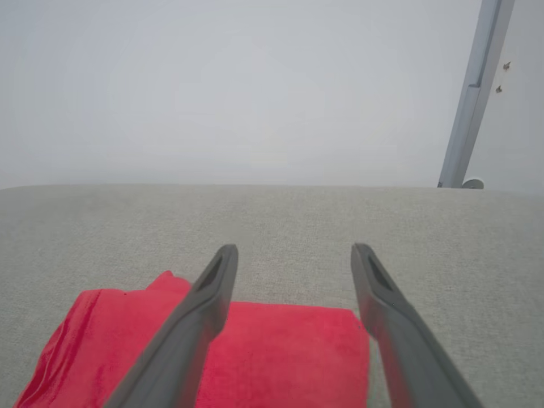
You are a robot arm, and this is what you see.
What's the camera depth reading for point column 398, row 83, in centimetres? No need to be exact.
50 cm

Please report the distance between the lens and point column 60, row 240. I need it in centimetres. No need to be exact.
37 cm

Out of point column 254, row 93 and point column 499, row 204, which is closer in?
point column 499, row 204

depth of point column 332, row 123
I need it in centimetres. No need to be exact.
56 cm

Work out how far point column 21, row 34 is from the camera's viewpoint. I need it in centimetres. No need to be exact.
55 cm

